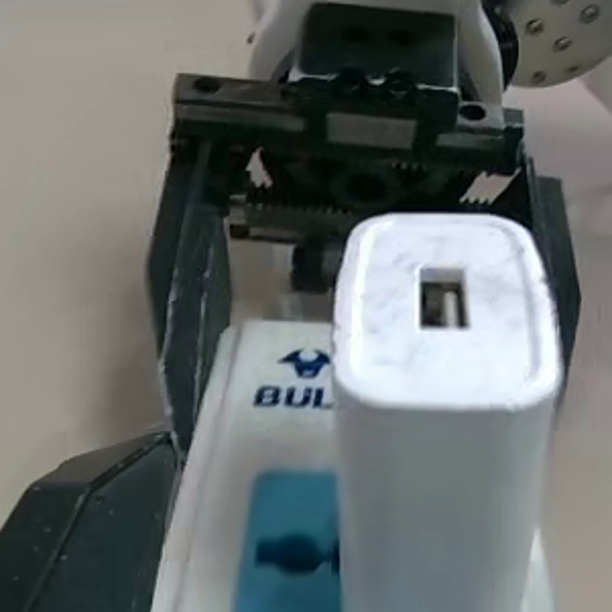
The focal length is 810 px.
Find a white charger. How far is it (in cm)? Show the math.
Location: (448, 366)
Endpoints: (340, 445), (547, 445)
Size in the image = 547 - 340 = 207 px
True size ≈ 2.3 cm
Depth = focal length · true size / size in the image = 810 · 2.3 / 207 = 9.0 cm
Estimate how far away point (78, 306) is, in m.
0.227
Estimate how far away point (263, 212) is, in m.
0.193
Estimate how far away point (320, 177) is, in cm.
19.3
